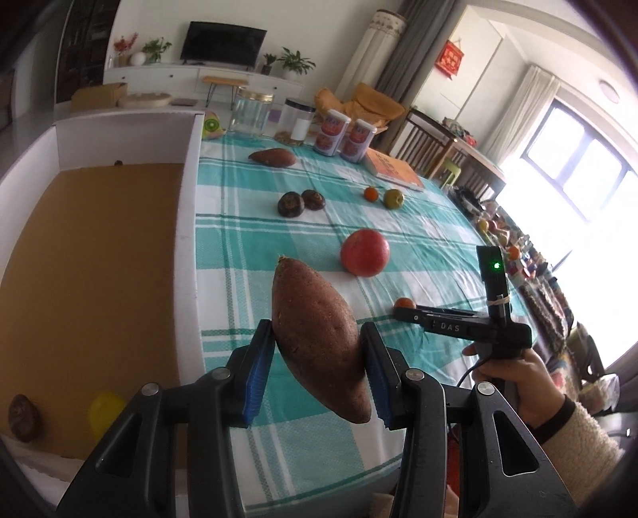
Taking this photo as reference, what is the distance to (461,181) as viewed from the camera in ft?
9.590

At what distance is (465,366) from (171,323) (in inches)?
15.90

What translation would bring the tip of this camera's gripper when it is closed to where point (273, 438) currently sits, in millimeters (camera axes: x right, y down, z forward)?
(-37, 120, 46)

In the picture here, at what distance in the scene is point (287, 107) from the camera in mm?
516

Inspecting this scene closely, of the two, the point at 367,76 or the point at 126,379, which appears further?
the point at 367,76

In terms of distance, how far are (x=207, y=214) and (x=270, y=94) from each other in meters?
0.350

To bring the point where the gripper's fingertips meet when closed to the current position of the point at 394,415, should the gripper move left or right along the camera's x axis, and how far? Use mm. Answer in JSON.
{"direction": "right", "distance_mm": 25}

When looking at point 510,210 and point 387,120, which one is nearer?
point 387,120

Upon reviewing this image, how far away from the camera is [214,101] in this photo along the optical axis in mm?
2065

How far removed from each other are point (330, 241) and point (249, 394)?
0.321 metres

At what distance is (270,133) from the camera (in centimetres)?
56.8

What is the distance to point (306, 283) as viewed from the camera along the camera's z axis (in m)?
0.113

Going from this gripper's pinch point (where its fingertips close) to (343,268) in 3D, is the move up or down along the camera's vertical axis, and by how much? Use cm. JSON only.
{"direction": "up", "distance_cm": 2.7}

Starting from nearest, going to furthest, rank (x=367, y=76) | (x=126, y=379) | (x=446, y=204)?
1. (x=126, y=379)
2. (x=446, y=204)
3. (x=367, y=76)

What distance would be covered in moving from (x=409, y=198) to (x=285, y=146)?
1.197 ft

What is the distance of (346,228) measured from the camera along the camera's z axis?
416 mm

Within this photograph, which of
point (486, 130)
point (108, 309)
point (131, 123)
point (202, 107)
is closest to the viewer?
point (108, 309)

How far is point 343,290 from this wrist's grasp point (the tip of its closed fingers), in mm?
197

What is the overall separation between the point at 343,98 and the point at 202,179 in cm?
274.5

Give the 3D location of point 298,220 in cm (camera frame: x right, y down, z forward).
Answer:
(-2.8, -6.8, 38.6)

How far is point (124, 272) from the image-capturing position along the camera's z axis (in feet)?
0.697

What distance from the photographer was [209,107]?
1918 mm

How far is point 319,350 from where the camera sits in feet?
0.321

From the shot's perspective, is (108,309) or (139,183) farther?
(139,183)

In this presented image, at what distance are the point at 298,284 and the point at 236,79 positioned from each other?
2.812 metres

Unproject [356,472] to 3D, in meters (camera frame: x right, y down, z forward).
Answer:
(0.040, 0.204, 0.173)

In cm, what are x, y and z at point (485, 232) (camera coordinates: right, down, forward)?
(71.4, -12.9, 85.2)
